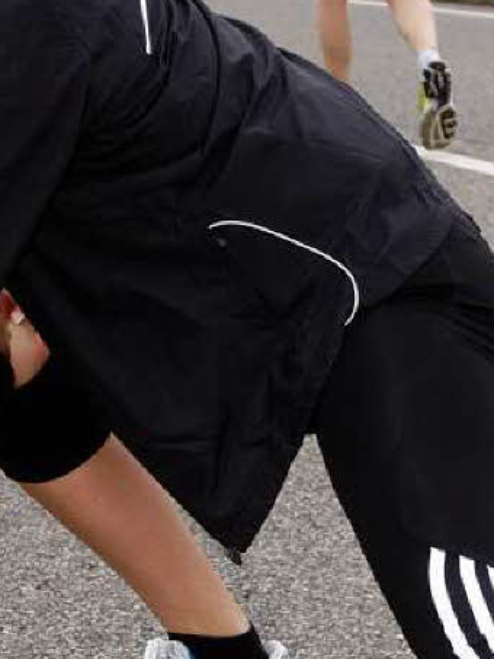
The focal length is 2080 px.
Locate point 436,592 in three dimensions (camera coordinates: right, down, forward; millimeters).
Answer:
(196, 273, 2148)

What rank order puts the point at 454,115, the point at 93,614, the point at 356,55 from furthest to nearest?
1. the point at 356,55
2. the point at 454,115
3. the point at 93,614

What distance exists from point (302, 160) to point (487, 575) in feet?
1.63

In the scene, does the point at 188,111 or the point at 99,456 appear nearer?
the point at 188,111

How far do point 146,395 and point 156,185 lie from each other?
241mm

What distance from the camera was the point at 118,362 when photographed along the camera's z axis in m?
2.34

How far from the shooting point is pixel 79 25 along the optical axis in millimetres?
2143

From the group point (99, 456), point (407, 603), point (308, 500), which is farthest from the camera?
point (308, 500)

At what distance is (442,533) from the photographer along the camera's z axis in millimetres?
2163

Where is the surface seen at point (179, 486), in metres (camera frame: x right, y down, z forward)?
(-0.08, 0.18, 2.35)

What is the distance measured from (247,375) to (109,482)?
1.97 feet

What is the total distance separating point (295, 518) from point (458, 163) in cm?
427

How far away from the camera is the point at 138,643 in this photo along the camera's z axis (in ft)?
11.6

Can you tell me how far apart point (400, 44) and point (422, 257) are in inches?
399

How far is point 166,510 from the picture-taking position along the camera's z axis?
2.90 m

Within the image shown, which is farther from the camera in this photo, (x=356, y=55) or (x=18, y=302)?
(x=356, y=55)

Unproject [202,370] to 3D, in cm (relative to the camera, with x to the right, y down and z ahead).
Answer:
(-5, 5, 229)

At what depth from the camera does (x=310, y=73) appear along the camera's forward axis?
247cm

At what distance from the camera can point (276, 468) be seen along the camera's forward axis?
7.57 feet

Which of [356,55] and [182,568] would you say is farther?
[356,55]

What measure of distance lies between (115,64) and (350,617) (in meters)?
1.70

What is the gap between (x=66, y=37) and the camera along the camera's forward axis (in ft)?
7.00

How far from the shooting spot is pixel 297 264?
88.6 inches
